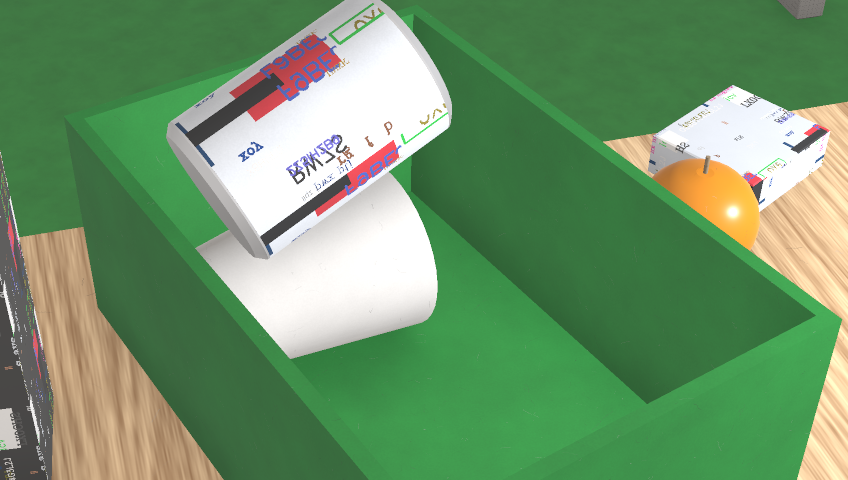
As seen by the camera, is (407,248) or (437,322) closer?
(407,248)

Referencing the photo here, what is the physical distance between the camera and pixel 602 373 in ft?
2.206

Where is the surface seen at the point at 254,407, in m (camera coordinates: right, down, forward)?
(-0.068, 0.067, 0.542)

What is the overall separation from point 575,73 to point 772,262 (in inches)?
68.50

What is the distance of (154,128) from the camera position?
0.659 meters

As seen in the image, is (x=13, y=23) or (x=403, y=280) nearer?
(x=403, y=280)

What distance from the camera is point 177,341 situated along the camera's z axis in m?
0.603

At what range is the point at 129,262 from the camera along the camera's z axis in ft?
2.052

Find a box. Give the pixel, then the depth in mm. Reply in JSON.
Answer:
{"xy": [745, 142], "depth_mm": 791}

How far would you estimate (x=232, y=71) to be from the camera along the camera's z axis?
2.191 feet

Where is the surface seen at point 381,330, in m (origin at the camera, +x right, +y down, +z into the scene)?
(-0.021, 0.044, 0.660)

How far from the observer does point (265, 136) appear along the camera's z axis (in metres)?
0.566

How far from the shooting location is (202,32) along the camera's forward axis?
8.362 feet

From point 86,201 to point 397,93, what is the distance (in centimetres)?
17.5

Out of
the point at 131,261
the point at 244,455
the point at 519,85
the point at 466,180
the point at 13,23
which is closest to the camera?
the point at 244,455

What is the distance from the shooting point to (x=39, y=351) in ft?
2.040

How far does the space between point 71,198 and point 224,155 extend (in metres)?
1.644

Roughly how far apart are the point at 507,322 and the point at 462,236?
0.242ft
